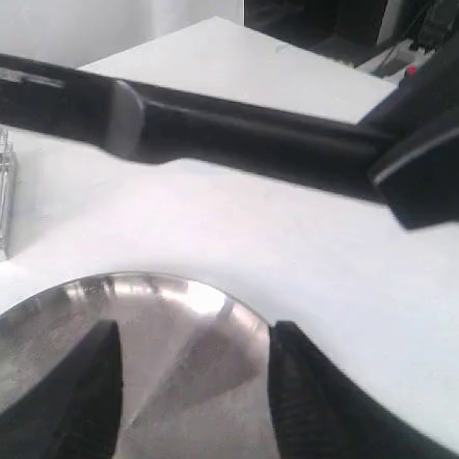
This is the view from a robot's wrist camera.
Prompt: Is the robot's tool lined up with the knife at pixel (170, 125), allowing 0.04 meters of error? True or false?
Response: false

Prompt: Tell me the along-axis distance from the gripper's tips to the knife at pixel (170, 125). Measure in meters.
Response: 0.006

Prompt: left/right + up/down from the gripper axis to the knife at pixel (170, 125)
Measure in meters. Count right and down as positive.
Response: -0.006, -0.053

